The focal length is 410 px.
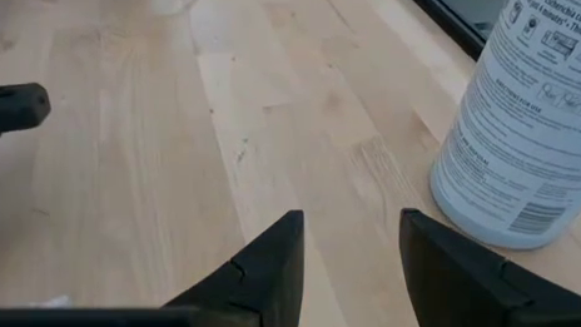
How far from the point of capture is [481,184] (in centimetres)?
25.4

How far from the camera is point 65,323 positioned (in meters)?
0.036

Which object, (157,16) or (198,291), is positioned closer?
(198,291)

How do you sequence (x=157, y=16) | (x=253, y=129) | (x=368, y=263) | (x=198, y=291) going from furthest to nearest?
(x=157, y=16), (x=253, y=129), (x=368, y=263), (x=198, y=291)

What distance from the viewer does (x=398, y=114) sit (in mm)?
378

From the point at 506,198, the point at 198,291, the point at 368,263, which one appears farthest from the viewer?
the point at 368,263

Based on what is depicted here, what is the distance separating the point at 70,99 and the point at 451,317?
381mm

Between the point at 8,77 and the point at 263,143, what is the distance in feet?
0.825

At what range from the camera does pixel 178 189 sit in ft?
1.012

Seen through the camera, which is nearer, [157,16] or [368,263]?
[368,263]

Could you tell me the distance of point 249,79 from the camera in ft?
1.312

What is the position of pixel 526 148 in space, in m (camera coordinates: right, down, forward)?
(0.133, -0.008, 0.218)

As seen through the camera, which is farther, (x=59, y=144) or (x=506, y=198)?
(x=59, y=144)

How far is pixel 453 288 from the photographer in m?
0.072

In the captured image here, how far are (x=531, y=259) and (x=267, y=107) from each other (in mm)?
248

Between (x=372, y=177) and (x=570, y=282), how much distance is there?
0.159 m

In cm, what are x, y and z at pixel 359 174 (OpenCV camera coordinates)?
(5.8, 0.9, 33.2)

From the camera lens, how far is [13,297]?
10.08 inches

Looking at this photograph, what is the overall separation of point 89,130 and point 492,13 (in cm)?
245.1

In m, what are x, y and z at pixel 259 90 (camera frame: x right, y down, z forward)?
(-0.029, -0.070, 0.389)

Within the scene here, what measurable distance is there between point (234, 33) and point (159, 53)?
85 mm

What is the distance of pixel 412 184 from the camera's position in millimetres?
326

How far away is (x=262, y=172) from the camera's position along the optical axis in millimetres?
324
